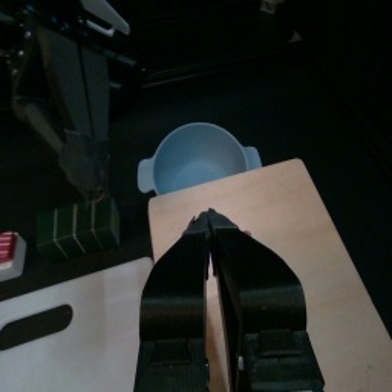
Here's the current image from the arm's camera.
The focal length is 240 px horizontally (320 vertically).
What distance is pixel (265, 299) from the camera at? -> 0.072m
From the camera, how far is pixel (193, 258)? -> 0.090m
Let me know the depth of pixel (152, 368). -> 0.067m
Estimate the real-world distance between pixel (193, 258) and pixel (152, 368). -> 0.032m
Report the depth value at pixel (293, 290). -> 0.073m
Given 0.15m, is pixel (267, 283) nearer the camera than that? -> yes
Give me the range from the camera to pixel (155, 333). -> 0.071m
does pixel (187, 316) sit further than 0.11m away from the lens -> no
